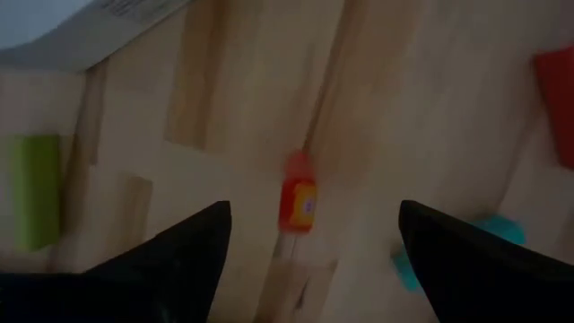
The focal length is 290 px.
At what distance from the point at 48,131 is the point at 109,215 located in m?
0.069

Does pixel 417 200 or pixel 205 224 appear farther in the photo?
pixel 417 200

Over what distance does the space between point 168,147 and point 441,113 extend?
7.13 inches

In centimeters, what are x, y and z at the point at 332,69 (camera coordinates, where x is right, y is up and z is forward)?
(2.7, 6.0, 18.3)

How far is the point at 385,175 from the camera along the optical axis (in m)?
0.195

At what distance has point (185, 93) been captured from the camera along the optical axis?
188 mm

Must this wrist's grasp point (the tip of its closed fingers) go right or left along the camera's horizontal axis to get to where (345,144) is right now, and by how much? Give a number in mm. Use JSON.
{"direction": "right", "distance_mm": 27}

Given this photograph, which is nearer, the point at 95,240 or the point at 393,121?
the point at 393,121

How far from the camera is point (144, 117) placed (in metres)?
0.191

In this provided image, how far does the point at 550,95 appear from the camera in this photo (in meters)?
0.178

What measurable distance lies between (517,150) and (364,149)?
101 millimetres

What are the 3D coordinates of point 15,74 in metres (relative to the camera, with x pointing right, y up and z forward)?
(-0.178, 0.058, 0.188)

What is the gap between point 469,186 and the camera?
19.5 cm

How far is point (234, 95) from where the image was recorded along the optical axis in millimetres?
187

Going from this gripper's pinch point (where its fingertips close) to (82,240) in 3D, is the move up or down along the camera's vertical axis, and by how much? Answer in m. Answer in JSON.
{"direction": "down", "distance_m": 0.036}

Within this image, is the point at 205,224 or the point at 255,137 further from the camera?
the point at 255,137

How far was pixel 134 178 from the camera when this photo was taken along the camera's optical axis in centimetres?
19.9

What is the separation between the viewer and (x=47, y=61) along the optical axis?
0.514 ft

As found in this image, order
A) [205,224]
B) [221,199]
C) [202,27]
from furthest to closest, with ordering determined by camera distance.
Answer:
[221,199], [202,27], [205,224]

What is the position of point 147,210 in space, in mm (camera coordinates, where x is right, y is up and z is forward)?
(-100, -32, 204)

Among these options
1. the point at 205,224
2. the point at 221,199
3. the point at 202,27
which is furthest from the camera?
the point at 221,199

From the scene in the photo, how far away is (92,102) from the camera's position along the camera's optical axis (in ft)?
0.624

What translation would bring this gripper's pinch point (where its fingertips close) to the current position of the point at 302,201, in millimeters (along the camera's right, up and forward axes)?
(-5, 4, 8)

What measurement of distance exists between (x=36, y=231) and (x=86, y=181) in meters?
0.044

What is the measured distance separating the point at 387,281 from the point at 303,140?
0.391ft

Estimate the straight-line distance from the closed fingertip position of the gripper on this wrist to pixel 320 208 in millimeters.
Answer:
92

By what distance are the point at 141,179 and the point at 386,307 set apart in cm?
19.9
